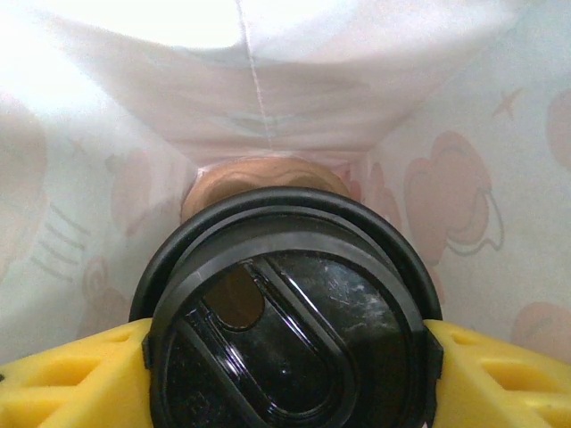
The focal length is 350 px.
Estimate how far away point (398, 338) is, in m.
0.08
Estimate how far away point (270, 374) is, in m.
0.09
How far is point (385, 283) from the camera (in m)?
0.08
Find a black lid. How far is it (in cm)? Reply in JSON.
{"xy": [288, 325], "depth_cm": 8.3}
